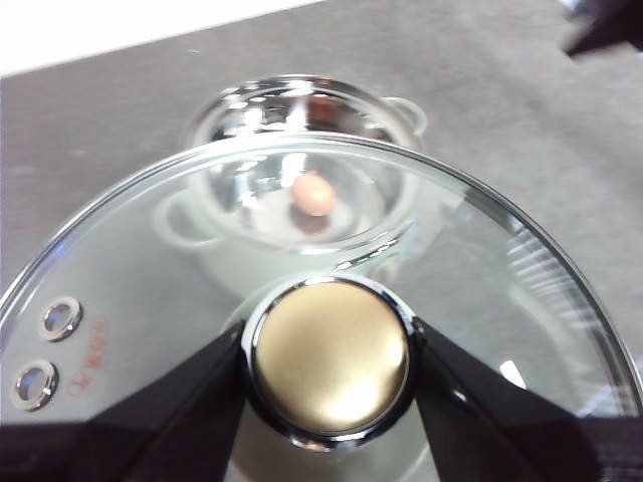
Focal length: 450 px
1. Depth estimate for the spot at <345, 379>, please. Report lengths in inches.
4.1
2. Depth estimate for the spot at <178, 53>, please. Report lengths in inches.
28.6
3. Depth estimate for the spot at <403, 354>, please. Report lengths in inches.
4.3
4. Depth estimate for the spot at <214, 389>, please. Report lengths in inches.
3.8
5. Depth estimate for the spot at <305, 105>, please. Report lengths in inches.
20.5
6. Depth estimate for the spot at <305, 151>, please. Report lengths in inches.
8.4
